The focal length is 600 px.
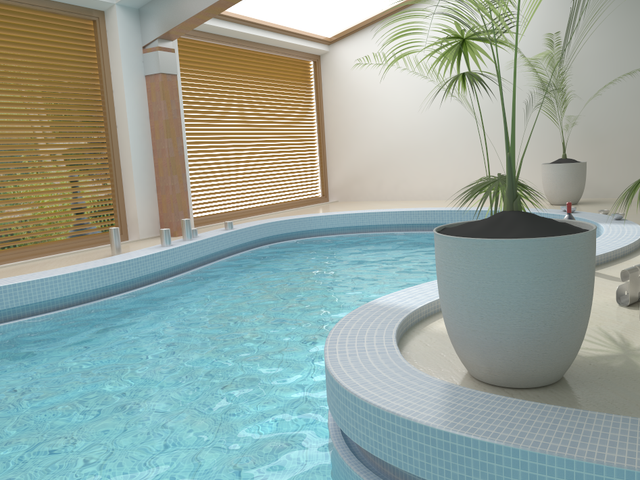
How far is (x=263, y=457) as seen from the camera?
8.39 ft

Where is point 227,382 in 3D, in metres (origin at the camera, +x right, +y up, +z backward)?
(-0.53, -0.82, -3.43)

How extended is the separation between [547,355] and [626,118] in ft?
28.1

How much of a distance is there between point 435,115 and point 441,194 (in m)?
1.47

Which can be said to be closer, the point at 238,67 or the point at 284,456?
the point at 284,456

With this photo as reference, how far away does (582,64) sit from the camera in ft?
32.0

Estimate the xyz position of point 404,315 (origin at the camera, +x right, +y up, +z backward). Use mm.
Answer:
(475, -423, -3362)

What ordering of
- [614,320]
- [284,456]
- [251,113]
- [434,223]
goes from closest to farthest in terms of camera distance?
[284,456], [614,320], [434,223], [251,113]

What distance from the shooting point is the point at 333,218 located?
923 cm

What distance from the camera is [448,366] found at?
2765 mm

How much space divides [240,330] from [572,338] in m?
2.65

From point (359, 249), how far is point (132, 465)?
17.9 ft

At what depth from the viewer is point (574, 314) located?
2319mm

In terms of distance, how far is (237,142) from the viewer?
10.5 m

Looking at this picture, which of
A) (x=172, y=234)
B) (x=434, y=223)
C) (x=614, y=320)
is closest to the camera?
(x=614, y=320)

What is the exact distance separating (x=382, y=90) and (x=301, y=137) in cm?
187

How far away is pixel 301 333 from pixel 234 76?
7155 mm

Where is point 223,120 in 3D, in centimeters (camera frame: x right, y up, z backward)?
(-163, 202, -1013)

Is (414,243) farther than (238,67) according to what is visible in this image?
No

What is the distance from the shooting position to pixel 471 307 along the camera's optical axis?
93.7 inches

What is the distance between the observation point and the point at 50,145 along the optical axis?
24.4 ft

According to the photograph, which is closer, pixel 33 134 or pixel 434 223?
pixel 33 134

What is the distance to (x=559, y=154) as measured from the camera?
1015 cm
